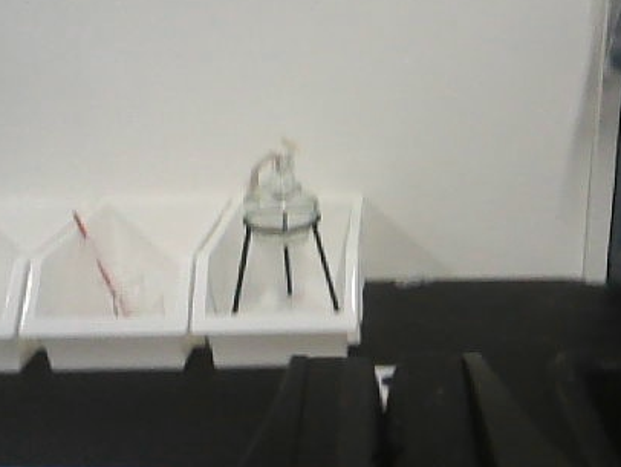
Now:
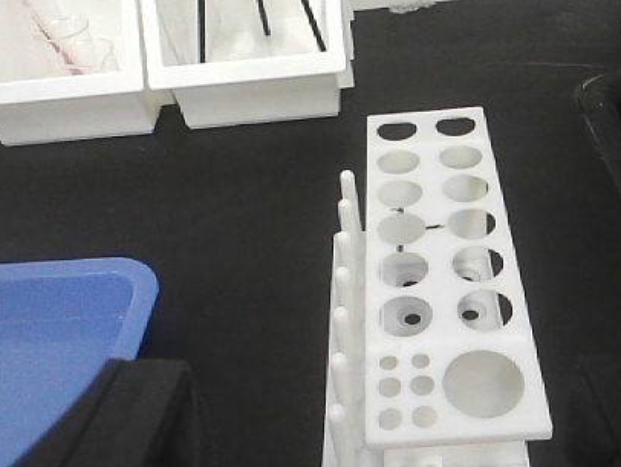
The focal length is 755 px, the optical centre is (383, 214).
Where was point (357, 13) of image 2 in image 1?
[367, 283]
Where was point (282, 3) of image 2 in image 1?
[306, 271]
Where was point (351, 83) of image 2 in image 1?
[358, 341]
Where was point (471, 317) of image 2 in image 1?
out of view
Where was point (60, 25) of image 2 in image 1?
[121, 276]
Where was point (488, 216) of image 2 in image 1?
hidden
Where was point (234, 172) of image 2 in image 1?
[251, 409]
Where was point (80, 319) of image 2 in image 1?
out of view
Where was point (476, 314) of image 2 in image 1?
out of view
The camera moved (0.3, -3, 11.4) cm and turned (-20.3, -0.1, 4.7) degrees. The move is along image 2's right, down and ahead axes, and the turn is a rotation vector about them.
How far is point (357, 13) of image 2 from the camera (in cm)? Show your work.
Same point in image 1: (367, 283)
Lens distortion: small
Without the rotation = (367, 283) rotated by (20.3, 0.1, -4.7) degrees = (362, 12)
Shift in x = 362 - 357 = 5 px, too small to triangulate
Depth by eye ≈ 80.5 cm
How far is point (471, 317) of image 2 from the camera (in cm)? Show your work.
Same point in image 1: out of view, so can't triangulate
Depth by eye ≈ 33.1 cm
